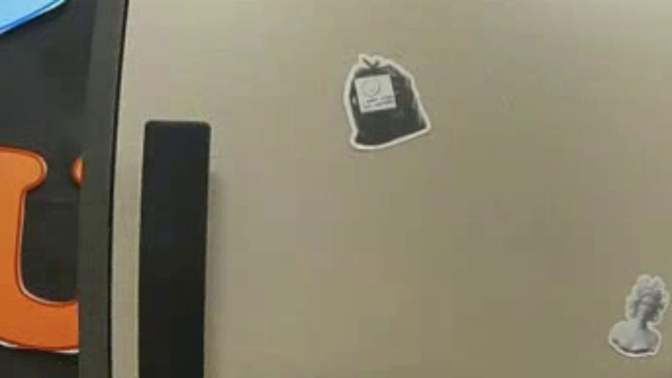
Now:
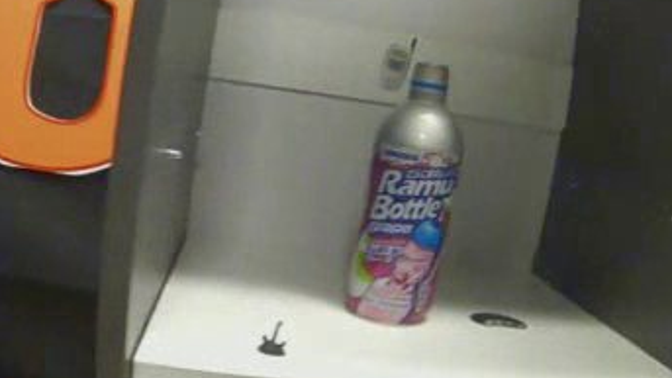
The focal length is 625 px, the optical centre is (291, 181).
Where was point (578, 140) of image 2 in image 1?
hidden
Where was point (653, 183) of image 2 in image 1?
hidden
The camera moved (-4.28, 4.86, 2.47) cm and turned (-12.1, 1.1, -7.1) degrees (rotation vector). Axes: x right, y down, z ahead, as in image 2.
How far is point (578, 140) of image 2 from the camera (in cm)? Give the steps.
In image 1: hidden, so can't triangulate
Depth ≈ 52.0 cm
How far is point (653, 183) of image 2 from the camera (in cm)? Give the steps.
In image 1: hidden, so can't triangulate
Depth ≈ 39.6 cm
